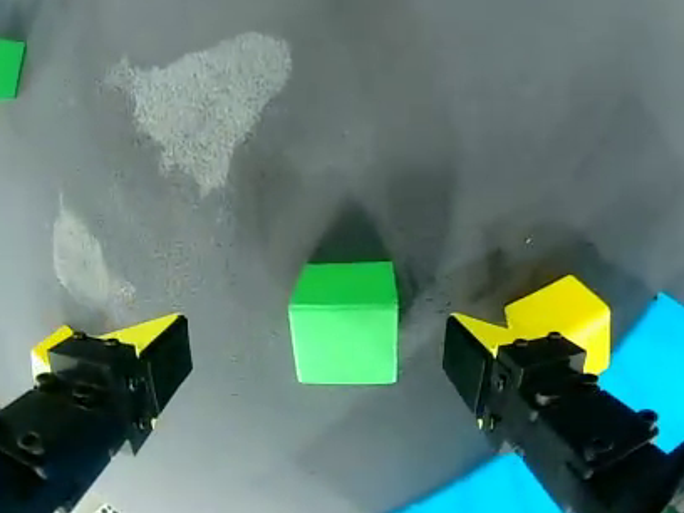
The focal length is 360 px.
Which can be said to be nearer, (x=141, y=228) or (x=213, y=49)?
(x=213, y=49)

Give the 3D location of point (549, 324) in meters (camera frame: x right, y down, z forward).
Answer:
(0.064, 0.024, 0.096)

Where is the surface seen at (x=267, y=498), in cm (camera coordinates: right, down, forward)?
(-4.4, 15.8, 18.4)

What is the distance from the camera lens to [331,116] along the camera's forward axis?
100 millimetres

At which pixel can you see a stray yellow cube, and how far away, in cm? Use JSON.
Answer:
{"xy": [560, 307], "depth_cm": 9.9}

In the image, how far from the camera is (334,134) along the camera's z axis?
4.00 inches

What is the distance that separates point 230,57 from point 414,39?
58mm

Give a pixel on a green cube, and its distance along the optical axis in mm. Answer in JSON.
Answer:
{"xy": [344, 321], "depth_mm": 92}

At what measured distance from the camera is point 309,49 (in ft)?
0.30

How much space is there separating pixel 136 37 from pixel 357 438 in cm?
18.9

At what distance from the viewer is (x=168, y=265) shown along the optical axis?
0.13 metres

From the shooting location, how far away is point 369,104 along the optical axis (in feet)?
0.32

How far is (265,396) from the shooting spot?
14.4 centimetres

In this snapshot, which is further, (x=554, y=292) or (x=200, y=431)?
(x=200, y=431)

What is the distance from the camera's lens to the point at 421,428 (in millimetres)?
143

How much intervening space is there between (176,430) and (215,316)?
9.4cm

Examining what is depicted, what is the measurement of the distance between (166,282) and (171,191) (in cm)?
3.8

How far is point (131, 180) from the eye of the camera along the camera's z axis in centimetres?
11.5

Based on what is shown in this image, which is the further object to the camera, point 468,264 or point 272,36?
point 468,264
